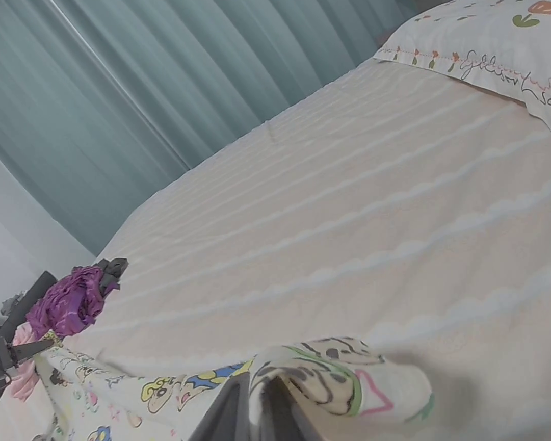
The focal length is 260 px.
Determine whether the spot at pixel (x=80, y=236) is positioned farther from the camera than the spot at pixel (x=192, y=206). yes
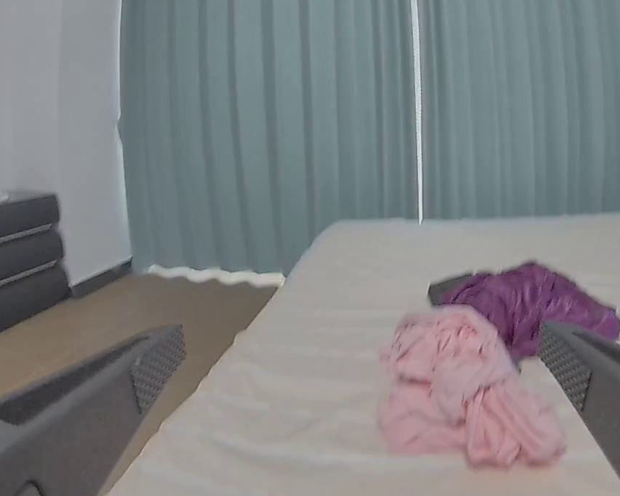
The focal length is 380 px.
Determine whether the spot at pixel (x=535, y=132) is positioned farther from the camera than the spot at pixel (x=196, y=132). no
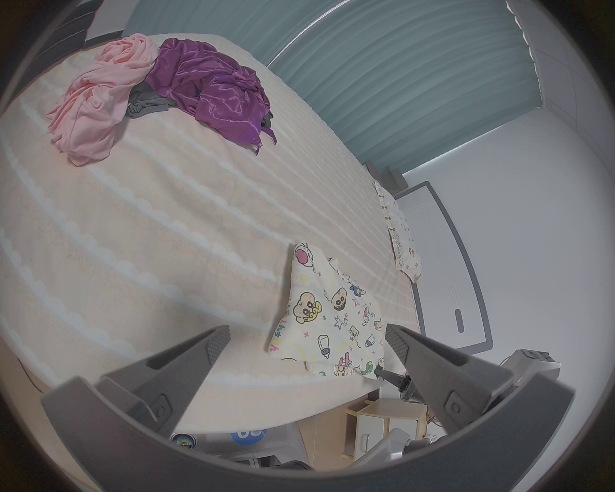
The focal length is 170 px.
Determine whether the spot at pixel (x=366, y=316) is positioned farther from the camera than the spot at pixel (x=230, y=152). yes
